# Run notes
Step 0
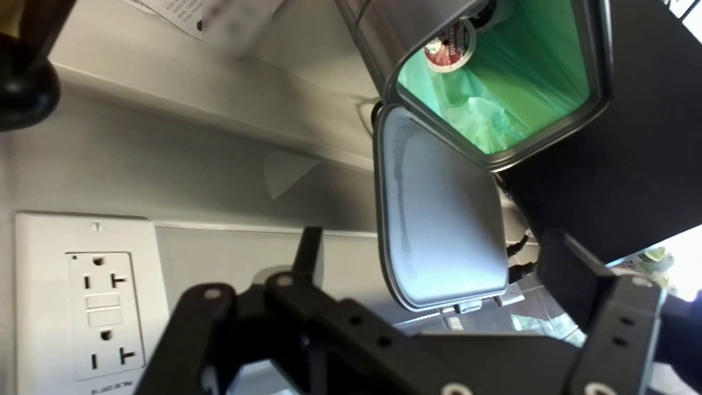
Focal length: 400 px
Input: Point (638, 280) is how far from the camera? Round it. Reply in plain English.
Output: About 12 cm.
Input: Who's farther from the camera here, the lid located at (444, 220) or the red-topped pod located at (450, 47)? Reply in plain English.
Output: The red-topped pod is the more distant one.
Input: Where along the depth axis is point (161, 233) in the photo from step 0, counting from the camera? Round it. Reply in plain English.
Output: Roughly 27 cm.
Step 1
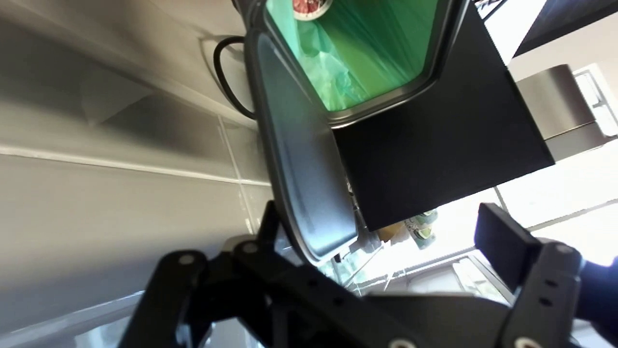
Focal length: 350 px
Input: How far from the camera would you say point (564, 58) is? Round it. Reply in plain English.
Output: It's about 341 cm away.
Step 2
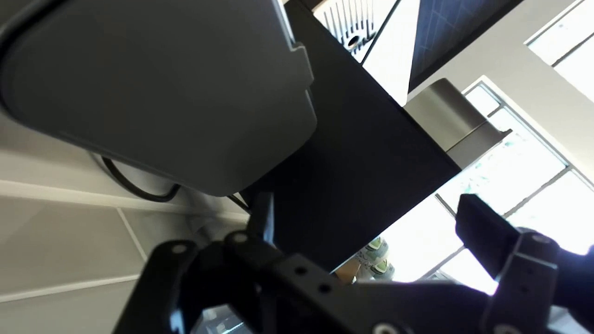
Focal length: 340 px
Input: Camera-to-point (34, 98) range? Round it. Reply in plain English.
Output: Looks like 12 cm.
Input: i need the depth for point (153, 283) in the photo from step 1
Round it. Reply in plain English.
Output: Maybe 10 cm.
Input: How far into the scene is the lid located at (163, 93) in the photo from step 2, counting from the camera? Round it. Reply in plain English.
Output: 16 cm or so.
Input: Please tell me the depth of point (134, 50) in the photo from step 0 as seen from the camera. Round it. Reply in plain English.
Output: It's 31 cm away.
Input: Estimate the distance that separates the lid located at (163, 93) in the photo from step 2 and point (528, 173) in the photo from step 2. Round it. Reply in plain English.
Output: About 403 cm apart.
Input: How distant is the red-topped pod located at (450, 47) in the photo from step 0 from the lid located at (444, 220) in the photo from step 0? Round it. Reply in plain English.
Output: Roughly 18 cm in a straight line.
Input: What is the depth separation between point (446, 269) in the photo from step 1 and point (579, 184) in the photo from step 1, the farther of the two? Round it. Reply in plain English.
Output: It's 184 cm deeper.
